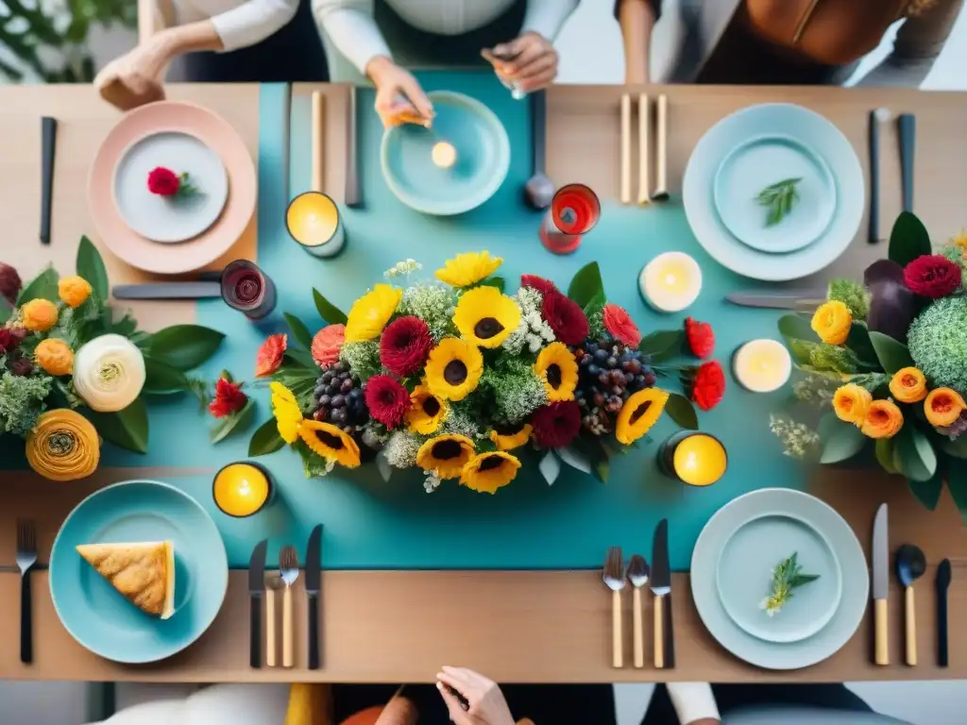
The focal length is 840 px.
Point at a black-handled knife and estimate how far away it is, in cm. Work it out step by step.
Pixel: (313, 592)
Endpoints: (313, 669), (317, 524)
Apparent size = √((317 - 313)² + (669 - 524)²) = 145 px
Real size ≈ 20.8 cm
Depth = focal length × real size / apparent size = 840 × 20.8 / 145 = 120.5 cm
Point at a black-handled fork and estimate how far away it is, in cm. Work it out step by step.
Pixel: (25, 595)
Endpoints: (25, 521), (26, 663)
Apparent size = √((26 - 25)² + (663 - 521)²) = 142 px
Real size ≈ 20.6 cm
Depth = focal length × real size / apparent size = 840 × 20.6 / 142 = 121.9 cm
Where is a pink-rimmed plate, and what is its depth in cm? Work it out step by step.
Pixel: (214, 232)
Endpoints: (145, 271), (199, 107)
Apparent size = √((199 - 145)² + (271 - 107)²) = 173 px
Real size ≈ 26.4 cm
Depth = focal length × real size / apparent size = 840 × 26.4 / 173 = 128.2 cm
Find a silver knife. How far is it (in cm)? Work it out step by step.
Pixel: (880, 585)
Endpoints: (880, 665), (882, 504)
Apparent size = √((882 - 880)² + (665 - 504)²) = 161 px
Real size ≈ 23.3 cm
Depth = focal length × real size / apparent size = 840 × 23.3 / 161 = 121.6 cm
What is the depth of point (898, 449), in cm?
114.4
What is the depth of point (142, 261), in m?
1.272
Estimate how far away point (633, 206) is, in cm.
131.0
